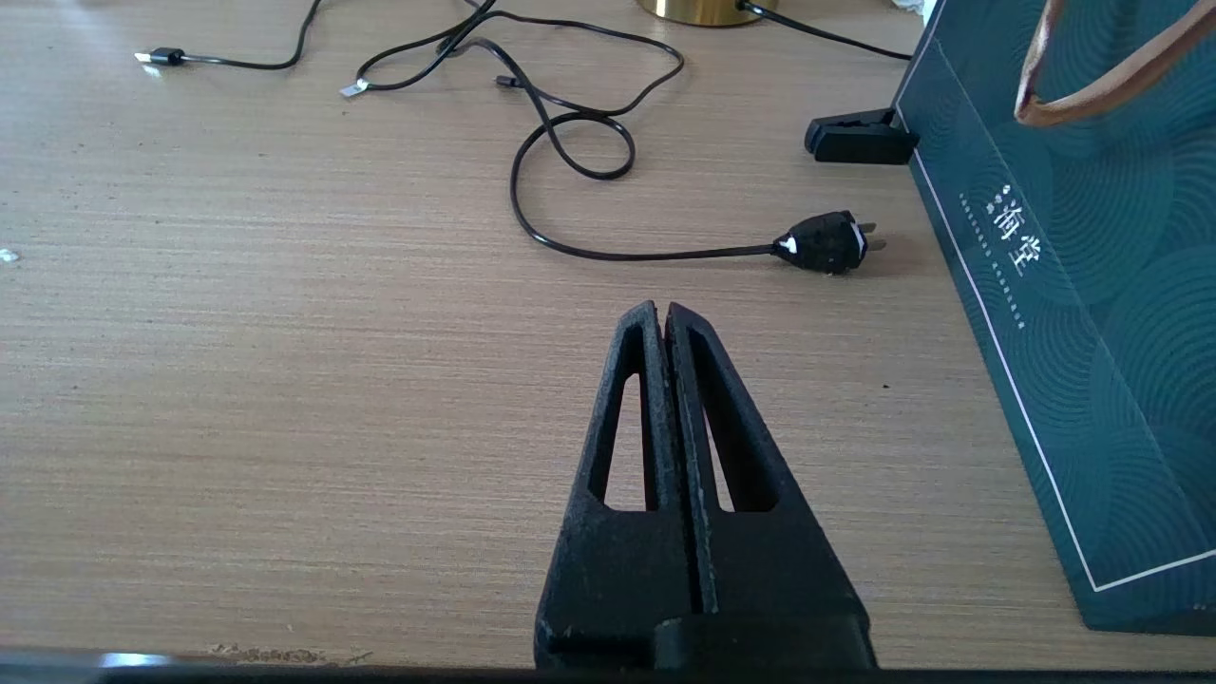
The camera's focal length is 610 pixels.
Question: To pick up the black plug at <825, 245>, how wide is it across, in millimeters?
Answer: Somewhere near 34 mm.

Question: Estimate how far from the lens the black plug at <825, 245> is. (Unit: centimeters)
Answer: About 34.1 cm from the camera.

